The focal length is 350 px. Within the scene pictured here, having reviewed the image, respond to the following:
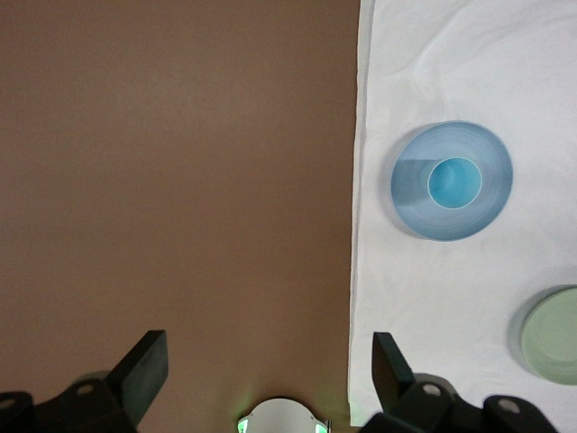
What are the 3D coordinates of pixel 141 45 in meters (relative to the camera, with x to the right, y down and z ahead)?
(-0.242, -0.282, 0.559)

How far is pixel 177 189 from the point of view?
0.612m

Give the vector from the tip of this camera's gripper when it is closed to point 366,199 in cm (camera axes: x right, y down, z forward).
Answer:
(13.9, -9.8, 43.6)

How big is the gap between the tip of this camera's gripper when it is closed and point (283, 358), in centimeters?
54.9

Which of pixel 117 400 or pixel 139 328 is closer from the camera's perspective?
pixel 117 400

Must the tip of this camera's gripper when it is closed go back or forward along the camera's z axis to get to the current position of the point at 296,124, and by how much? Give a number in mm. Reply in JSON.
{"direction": "forward", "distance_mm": 413}

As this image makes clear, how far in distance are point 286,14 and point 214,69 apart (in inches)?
5.56

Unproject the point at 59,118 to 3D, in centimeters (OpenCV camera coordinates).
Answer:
(-39.5, -17.4, 59.1)

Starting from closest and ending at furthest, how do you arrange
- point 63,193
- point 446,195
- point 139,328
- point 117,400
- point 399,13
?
point 117,400
point 399,13
point 446,195
point 63,193
point 139,328

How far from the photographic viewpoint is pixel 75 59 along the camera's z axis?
0.568 metres

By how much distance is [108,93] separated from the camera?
57.8 cm

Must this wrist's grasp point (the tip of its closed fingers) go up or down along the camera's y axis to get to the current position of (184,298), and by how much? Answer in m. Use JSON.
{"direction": "down", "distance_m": 0.084}

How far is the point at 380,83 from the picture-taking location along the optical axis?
553mm

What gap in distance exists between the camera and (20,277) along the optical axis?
0.663 metres

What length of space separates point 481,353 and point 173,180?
2.129 feet

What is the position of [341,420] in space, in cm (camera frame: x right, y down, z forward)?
(10.1, 40.6, 70.3)

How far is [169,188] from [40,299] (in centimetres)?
35.1

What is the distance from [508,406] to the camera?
9.6 centimetres

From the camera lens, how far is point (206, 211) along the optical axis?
0.618m

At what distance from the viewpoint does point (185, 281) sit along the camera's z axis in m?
0.649

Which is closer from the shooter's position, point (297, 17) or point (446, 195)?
point (297, 17)

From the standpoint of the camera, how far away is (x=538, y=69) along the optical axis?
53.7 centimetres

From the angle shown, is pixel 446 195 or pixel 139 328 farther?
pixel 139 328

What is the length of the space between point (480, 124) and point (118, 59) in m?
0.596

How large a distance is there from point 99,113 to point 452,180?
1.976 ft

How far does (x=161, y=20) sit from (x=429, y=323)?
69.1 centimetres

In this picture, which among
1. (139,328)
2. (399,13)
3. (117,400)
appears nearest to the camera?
(117,400)
